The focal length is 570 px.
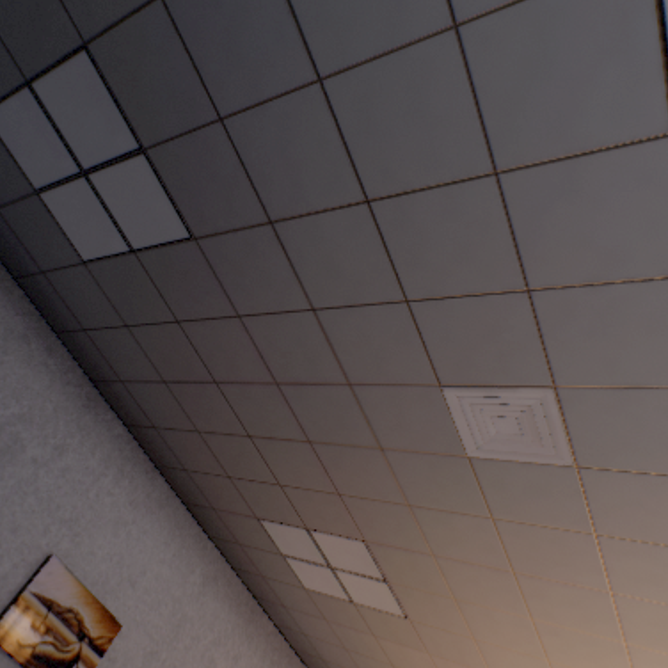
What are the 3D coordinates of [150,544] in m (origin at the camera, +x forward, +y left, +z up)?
(4.81, 1.61, -1.82)

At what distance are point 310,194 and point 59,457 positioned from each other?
9.97 feet

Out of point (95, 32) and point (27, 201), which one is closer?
point (95, 32)

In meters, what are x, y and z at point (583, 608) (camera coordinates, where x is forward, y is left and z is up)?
(3.54, -1.40, -1.57)

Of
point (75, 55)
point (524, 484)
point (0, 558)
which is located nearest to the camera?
point (75, 55)

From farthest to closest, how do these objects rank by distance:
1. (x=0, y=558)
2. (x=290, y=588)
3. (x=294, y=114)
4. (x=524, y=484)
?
(x=290, y=588), (x=0, y=558), (x=524, y=484), (x=294, y=114)

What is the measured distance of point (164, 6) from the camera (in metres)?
2.09

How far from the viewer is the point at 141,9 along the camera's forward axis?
2134mm

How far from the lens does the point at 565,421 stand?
2.66 metres

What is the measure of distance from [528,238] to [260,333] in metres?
1.50

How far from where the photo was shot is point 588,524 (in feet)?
9.99

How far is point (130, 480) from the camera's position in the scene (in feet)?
15.3

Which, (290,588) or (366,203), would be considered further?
(290,588)

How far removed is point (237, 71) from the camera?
84.9 inches

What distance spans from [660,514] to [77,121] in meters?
3.29

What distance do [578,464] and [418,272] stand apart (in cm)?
120

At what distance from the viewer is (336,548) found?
4.39m

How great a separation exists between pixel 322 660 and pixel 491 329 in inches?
204

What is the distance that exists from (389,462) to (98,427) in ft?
8.01

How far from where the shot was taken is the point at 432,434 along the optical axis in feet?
10.1

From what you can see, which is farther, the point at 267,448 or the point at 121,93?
the point at 267,448

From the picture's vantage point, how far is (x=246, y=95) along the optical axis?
221 centimetres

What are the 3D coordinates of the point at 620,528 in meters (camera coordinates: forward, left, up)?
(2.97, -1.35, -0.93)
